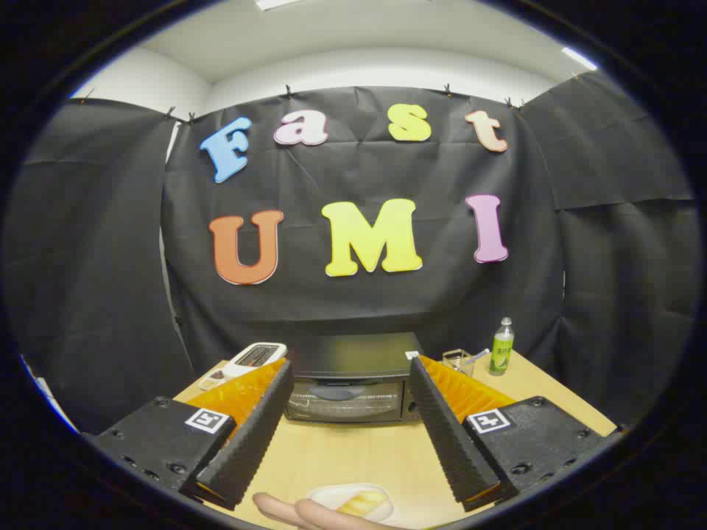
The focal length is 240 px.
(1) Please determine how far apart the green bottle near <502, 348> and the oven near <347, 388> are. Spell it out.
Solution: forty-six centimetres
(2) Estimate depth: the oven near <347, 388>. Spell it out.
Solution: thirty-nine centimetres
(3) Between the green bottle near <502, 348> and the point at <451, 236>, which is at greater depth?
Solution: the point at <451, 236>
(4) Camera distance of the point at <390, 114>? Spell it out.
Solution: ninety centimetres
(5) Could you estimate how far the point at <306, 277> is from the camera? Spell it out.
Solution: eighty-four centimetres
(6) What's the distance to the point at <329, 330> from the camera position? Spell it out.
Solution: eighty-one centimetres
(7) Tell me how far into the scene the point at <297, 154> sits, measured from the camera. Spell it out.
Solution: ninety centimetres
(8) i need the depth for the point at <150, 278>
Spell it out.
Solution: seventy-two centimetres
